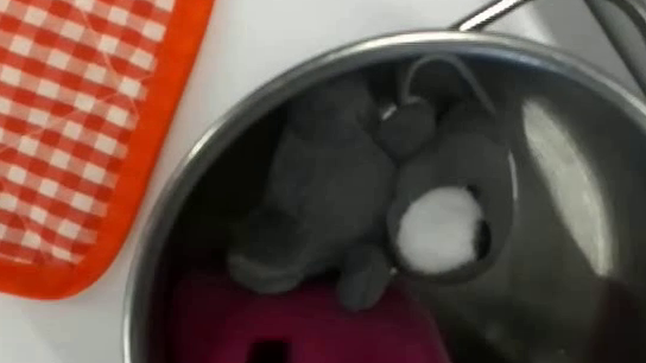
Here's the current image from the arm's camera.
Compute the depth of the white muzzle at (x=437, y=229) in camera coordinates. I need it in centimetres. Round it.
20 cm
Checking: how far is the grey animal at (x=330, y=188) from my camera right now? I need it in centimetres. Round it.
19 cm
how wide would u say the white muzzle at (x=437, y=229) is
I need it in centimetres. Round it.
2 cm
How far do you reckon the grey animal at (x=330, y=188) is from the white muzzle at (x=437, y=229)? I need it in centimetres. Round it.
3 cm
